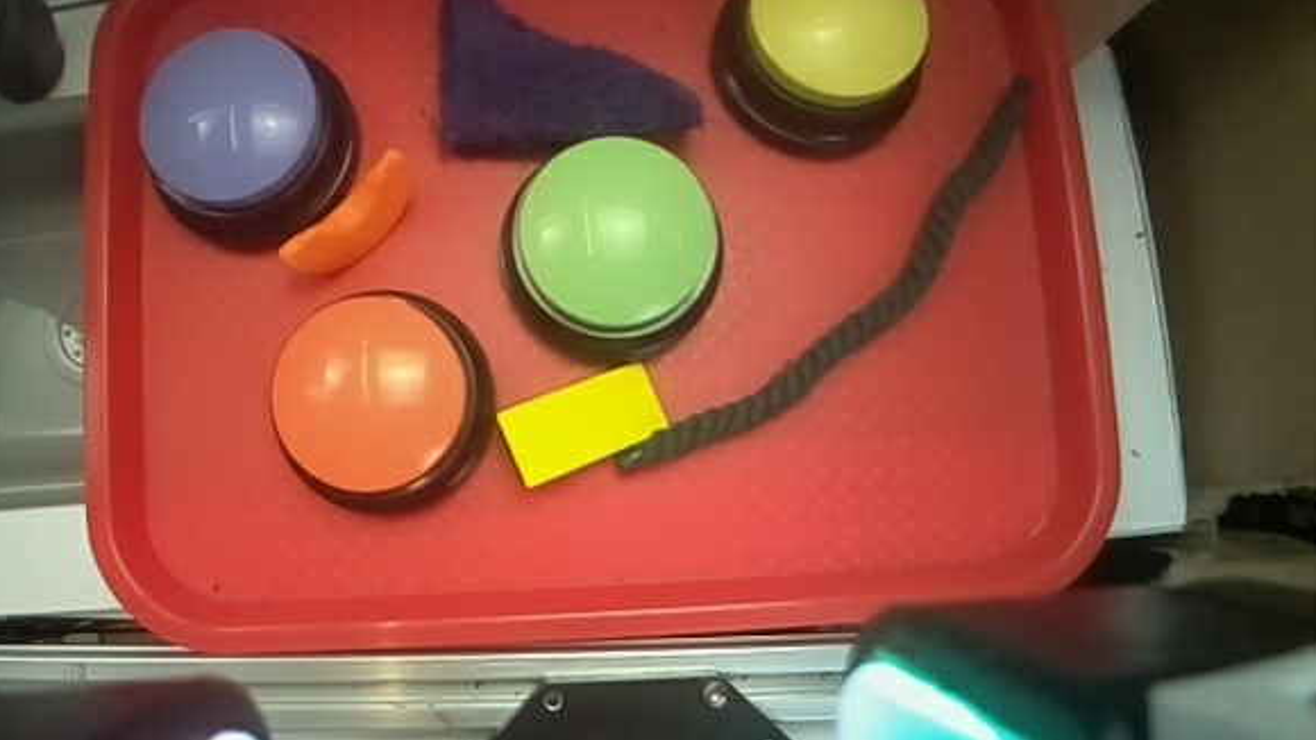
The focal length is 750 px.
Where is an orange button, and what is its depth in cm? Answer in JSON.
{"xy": [373, 384], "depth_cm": 27.1}
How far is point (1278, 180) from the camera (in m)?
0.264
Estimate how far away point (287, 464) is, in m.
0.302
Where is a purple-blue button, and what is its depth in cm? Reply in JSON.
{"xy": [234, 110], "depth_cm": 27.7}
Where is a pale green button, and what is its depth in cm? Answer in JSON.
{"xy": [616, 237], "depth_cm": 27.8}
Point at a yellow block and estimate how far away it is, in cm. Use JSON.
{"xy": [581, 425], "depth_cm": 29.2}
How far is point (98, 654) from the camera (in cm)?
29.9
